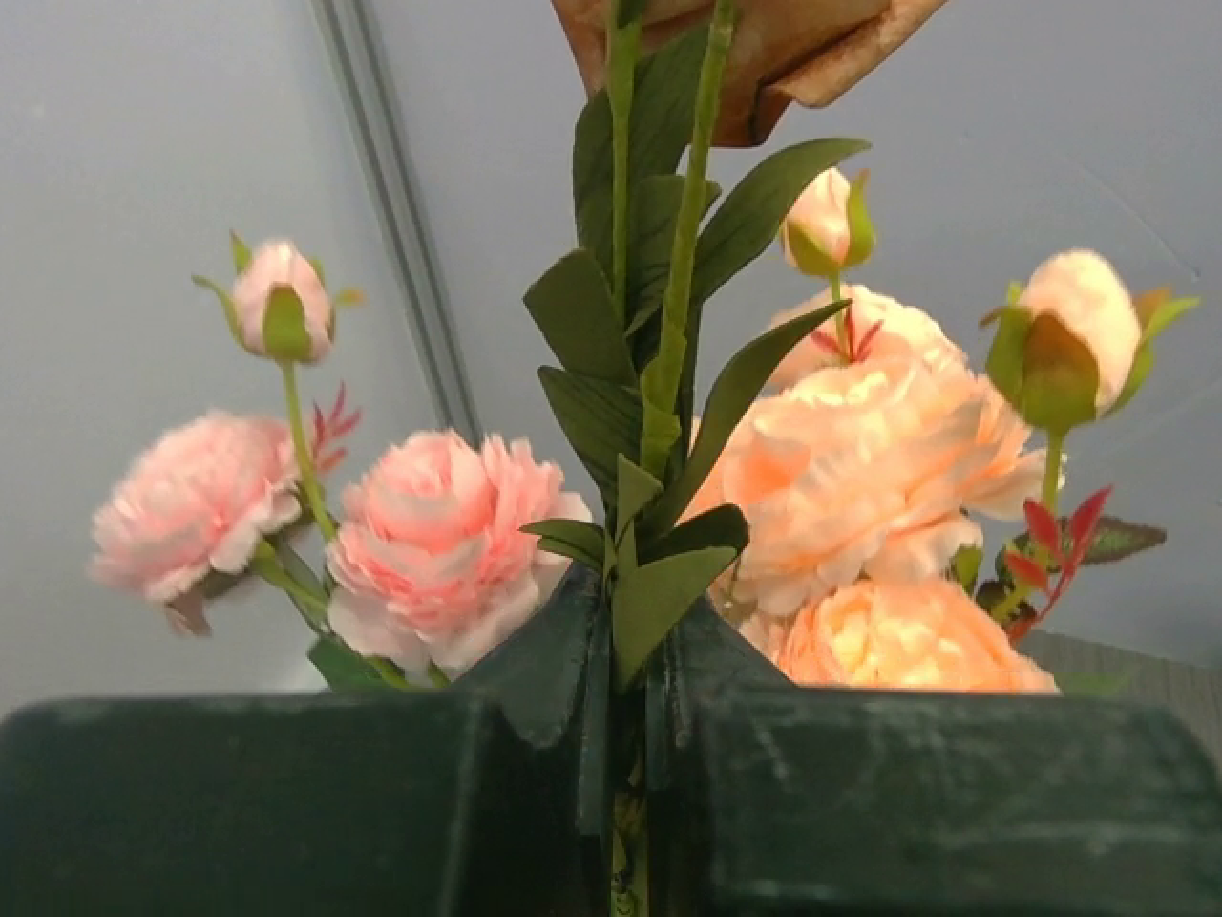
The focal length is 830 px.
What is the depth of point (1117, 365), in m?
0.14
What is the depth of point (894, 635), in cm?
16.5
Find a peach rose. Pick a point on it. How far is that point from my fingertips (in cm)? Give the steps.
Where the fingertips would meet: pixel (626, 563), depth ≈ 14.9 cm
Peach rose: pixel (447, 577), depth ≈ 21.5 cm
Ahead = object depth - fingertip depth = 21.5 - 14.9 = 6.6 cm
Right of the fingertips ≈ -4.8 cm
Down from the fingertips ≈ 1.2 cm
Straight-line distance = √(ahead² + right² + down²) = √(6.6² + (-4.8)² + 1.2²) = 8.2 cm
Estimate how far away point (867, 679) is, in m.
0.16
